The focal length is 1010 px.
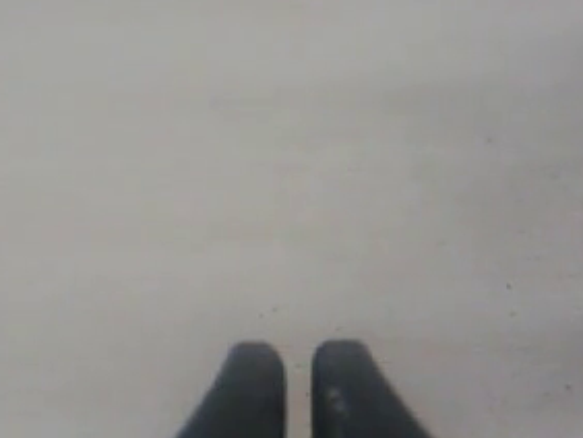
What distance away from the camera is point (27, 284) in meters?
0.379

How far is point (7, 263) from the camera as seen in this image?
38.9 cm

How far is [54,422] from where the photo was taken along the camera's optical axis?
32.6 cm

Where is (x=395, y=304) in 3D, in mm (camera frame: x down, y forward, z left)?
(30, 355, -36)

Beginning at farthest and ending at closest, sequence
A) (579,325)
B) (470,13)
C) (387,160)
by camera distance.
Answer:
1. (470,13)
2. (387,160)
3. (579,325)

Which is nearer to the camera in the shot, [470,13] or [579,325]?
[579,325]

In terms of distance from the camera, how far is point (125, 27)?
53.5 cm

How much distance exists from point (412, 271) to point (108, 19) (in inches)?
10.09

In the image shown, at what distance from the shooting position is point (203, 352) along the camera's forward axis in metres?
0.344

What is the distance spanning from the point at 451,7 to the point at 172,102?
159mm

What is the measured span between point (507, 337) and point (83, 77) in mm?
257

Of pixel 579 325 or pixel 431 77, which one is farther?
pixel 431 77

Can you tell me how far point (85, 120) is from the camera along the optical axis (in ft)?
1.528

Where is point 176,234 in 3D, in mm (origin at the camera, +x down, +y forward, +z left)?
(6, 396, 45)

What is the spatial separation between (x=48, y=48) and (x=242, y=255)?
0.659 ft

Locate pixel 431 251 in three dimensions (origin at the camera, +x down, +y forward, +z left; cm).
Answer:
(1.2, 37.7, -5.2)

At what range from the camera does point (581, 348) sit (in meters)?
0.334

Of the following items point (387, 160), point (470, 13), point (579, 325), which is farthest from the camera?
point (470, 13)

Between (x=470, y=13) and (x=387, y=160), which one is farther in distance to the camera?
(x=470, y=13)

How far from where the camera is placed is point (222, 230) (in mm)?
397

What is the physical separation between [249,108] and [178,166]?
0.051 meters

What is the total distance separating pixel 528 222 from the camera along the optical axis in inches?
15.18
